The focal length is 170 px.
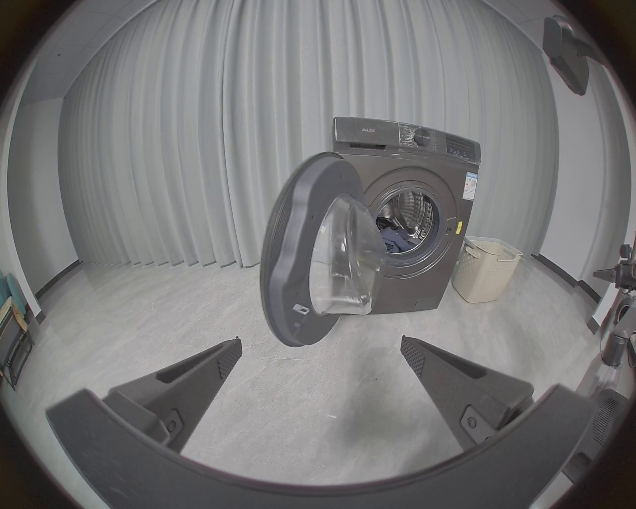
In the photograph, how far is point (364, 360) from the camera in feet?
2.008

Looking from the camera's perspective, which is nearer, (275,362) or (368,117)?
(275,362)

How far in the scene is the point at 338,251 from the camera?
29.1 centimetres

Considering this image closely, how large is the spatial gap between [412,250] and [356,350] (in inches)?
19.96

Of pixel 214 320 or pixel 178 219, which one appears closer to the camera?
pixel 214 320

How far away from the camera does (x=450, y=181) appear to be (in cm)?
51.1

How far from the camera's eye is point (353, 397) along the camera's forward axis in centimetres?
48.1

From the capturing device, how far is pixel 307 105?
2.733 feet

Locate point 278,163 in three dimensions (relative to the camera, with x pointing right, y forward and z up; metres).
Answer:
(-0.242, 1.000, 0.575)

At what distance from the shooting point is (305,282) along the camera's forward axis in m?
0.275

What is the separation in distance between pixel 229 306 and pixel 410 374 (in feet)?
3.137

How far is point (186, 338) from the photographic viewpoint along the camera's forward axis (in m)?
0.674

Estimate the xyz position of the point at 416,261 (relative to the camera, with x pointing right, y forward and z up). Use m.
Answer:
(0.431, 0.676, -0.032)

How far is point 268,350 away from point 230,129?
4.020 ft

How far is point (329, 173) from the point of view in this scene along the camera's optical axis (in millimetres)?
277

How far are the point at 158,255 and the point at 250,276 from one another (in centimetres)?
101.8

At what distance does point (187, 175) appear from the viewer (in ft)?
3.136

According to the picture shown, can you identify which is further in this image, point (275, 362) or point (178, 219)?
point (178, 219)

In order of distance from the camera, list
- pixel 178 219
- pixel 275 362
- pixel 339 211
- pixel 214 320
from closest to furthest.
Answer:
pixel 339 211 → pixel 275 362 → pixel 214 320 → pixel 178 219

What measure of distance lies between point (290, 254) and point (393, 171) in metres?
0.498

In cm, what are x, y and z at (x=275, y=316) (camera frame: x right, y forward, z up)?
(-6.2, 24.7, -9.5)

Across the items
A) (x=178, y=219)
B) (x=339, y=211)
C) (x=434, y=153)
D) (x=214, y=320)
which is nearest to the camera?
(x=339, y=211)

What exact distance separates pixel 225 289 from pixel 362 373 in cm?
93.8
